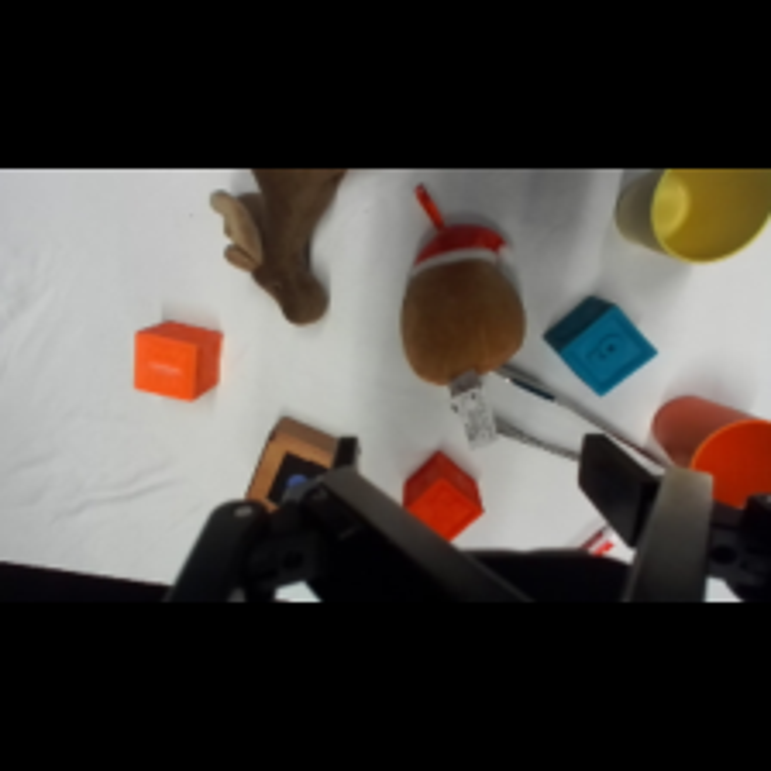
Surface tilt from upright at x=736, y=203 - 7°
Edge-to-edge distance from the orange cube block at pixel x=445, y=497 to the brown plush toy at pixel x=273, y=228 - 6.7 inches
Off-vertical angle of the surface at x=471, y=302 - 70°
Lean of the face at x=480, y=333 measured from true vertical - 83°
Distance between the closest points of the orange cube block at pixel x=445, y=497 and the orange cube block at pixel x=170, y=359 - 8.3 inches
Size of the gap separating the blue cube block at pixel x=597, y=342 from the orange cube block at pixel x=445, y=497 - 5.5 inches
